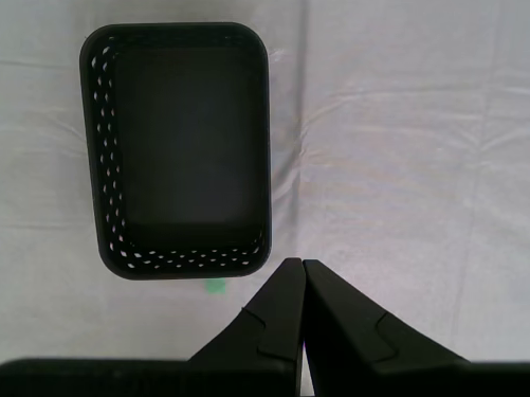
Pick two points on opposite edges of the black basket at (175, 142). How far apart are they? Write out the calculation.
True size ~ 19.5 cm
Opposite edges: (173, 24), (178, 277)
Apparent size = sqrt((178 - 173)**2 + (277 - 24)**2) = 253 px
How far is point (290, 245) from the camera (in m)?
0.392
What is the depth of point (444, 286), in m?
0.411
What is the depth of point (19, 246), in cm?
38.3
